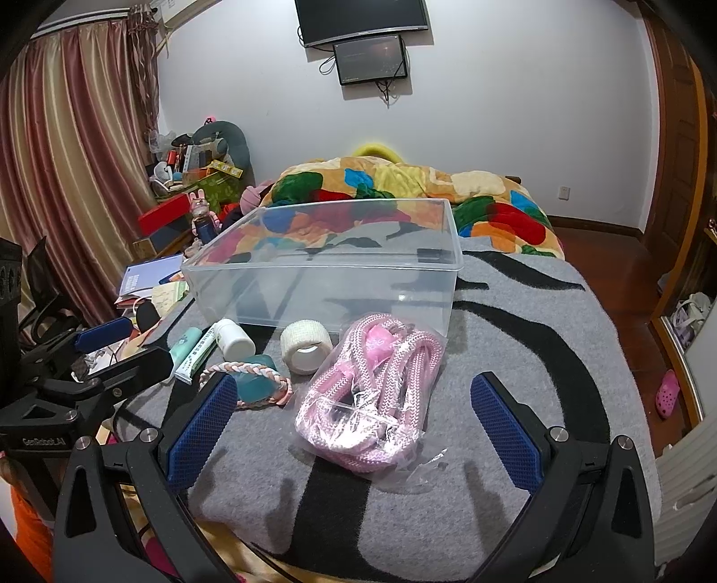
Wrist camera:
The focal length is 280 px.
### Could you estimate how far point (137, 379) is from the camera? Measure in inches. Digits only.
3.9

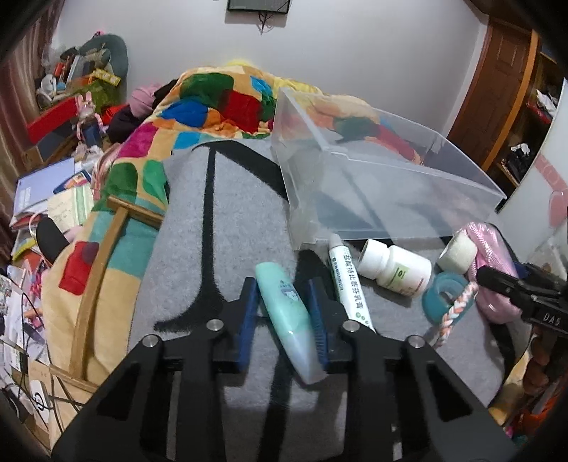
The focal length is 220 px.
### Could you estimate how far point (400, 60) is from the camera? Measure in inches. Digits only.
48.3

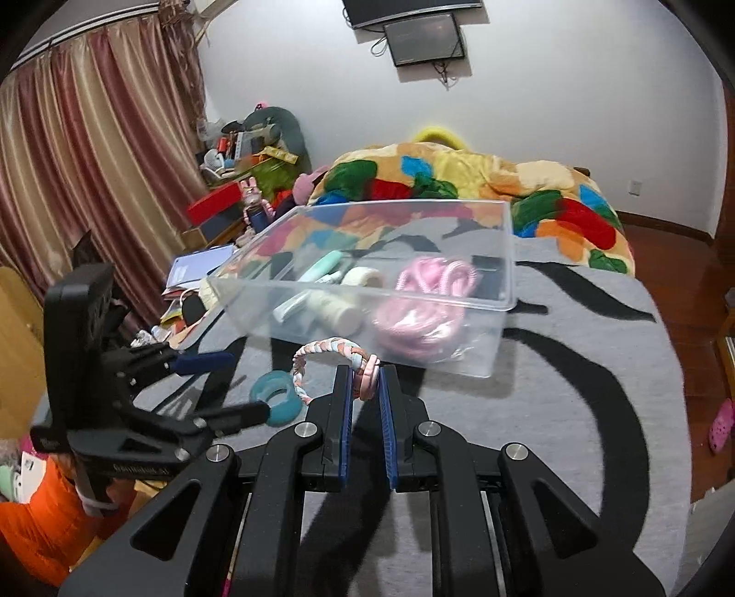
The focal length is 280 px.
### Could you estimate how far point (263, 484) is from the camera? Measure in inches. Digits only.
2.1

